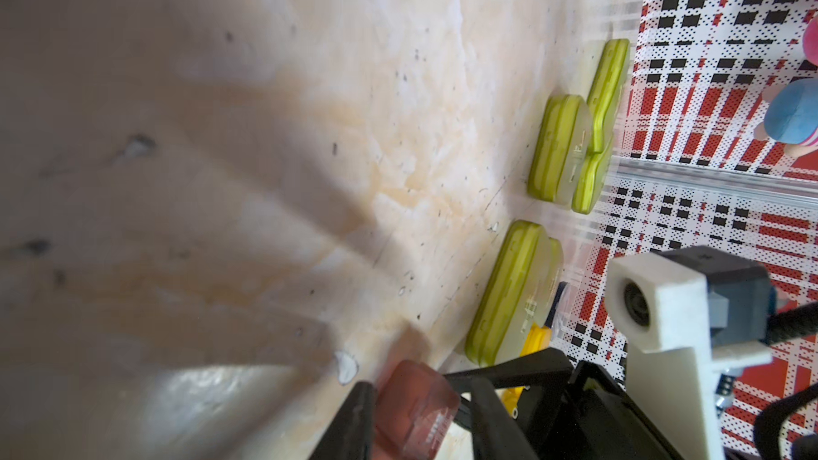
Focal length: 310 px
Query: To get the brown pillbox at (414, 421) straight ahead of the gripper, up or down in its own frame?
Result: down
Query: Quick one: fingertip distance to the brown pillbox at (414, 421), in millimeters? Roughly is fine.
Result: 25
